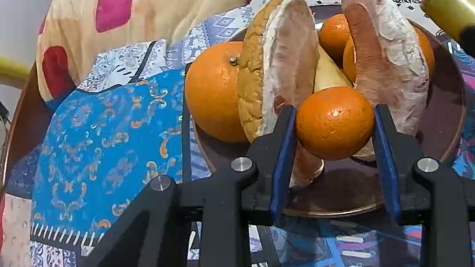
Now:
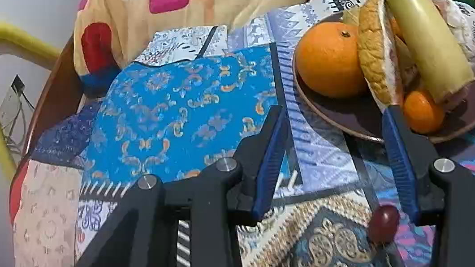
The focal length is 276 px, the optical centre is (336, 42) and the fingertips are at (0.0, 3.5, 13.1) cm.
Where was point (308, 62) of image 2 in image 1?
[194, 99]
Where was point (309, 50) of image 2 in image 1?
[193, 85]
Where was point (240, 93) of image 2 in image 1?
[147, 131]
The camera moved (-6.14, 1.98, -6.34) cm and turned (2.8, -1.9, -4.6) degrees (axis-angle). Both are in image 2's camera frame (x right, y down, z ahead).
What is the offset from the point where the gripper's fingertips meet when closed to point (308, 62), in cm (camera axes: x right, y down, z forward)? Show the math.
Same point in image 1: (194, 99)
Lens distortion: too large to triangulate
Depth by eye: about 20.6 cm
Right of the camera = (x - centre x) * depth / focal length = (308 - 336) * 20.6 / 276 = -2.1 cm
Down from the camera = (y - centre y) * depth / focal length = (62 - 42) * 20.6 / 276 = 1.5 cm
From the fingertips = (right, down, depth) - fingertips = (-2.1, 1.5, 20.6) - (0.0, 3.5, 13.1) = (-2.1, -2.0, 7.5) cm
Would the fingertips close on that exact spot? no
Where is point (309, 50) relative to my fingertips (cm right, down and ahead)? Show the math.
Same point in image 1: (193, 85)
Lens distortion: too large to triangulate
Depth by eye: about 20.7 cm
Right of the camera = (x - centre x) * depth / focal length = (309 - 336) * 20.7 / 276 = -2.0 cm
Down from the camera = (y - centre y) * depth / focal length = (50 - 42) * 20.7 / 276 = 0.6 cm
From the fingertips = (right, down, depth) - fingertips = (-2.0, 0.6, 20.7) - (0.0, 3.5, 13.1) = (-2.0, -2.9, 7.6) cm
Would the fingertips close on that exact spot? no
